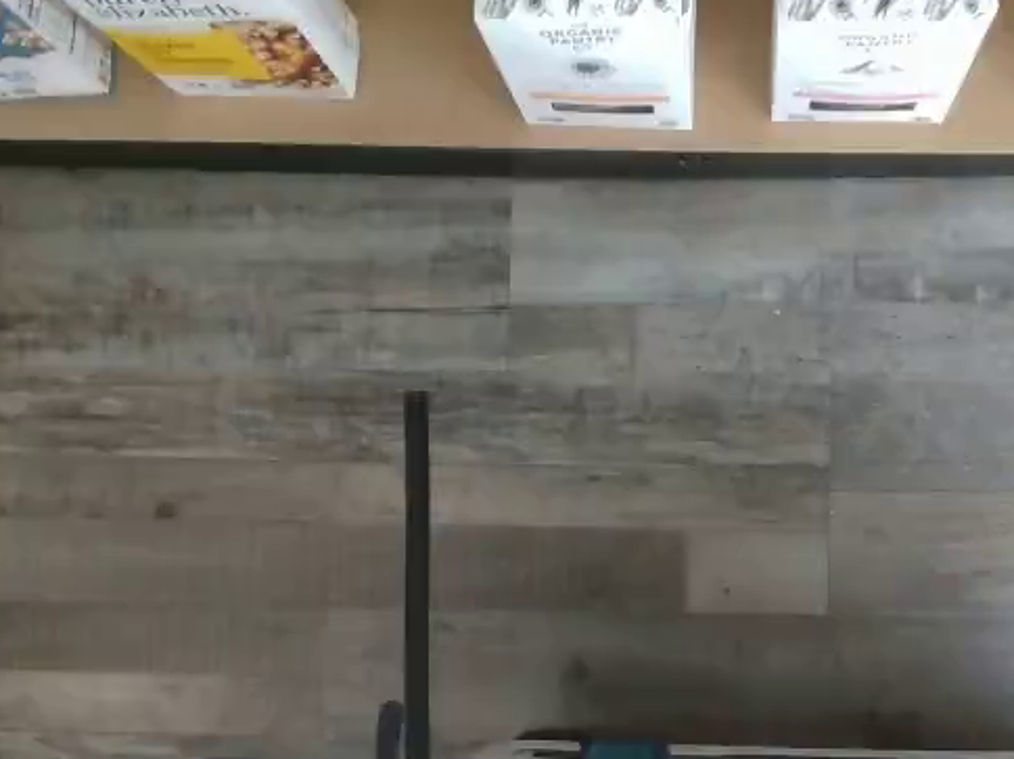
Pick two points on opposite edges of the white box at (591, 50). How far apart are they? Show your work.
Real size ≈ 12.1 cm
Edges: (492, 50), (693, 50)
Apparent size = 693 - 492 = 201 px
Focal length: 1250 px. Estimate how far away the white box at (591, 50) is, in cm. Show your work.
Distance = focal length × real size / apparent size = 1250 × 12.1 / 201 = 75.2 cm
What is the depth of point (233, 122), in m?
0.916
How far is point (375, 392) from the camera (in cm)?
97.3
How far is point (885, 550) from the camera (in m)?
0.936
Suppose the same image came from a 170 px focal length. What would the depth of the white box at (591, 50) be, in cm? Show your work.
Distance = focal length × real size / apparent size = 170 × 12.1 / 201 = 10.2 cm
